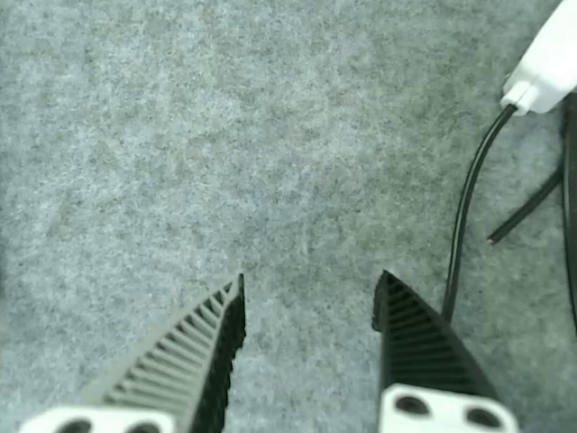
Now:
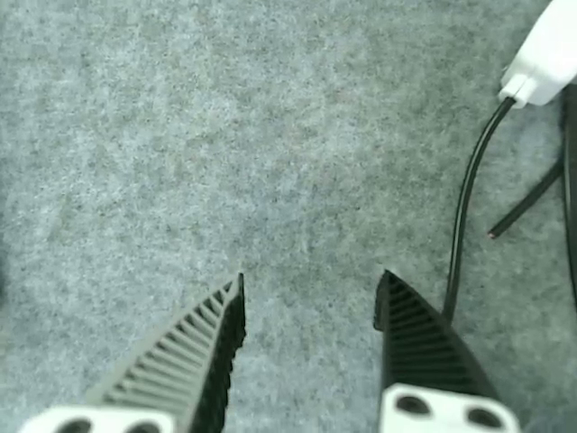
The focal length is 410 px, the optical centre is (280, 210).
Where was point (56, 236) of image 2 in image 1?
[55, 232]
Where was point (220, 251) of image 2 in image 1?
[220, 250]
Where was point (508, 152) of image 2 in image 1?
[508, 159]
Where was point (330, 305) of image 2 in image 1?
[328, 307]
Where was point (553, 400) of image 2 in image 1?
[547, 406]
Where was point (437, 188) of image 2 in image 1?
[438, 193]
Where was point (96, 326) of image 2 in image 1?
[93, 322]
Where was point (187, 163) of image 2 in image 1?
[189, 162]
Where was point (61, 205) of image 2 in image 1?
[61, 200]
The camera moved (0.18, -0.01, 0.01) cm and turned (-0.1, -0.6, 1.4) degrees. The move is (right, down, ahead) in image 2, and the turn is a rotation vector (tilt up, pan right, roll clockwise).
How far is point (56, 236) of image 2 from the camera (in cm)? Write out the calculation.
Match in image 1: (55, 232)
Lens distortion: small
Corrected for the turn = (55, 232) rotated by (0.1, 0.6, -1.4) degrees = (61, 237)
Disparity in x = 61 - 56 = 5 px, too small to triangulate
Estimated depth ≈ 15.1 cm
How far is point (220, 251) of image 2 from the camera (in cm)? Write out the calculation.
Match in image 1: (220, 250)
Lens distortion: small
Corrected for the turn = (220, 250) rotated by (0.1, 0.6, -1.4) degrees = (225, 251)
Disparity in x = 225 - 220 = 5 px, too small to triangulate
Estimated depth ≈ 14.8 cm
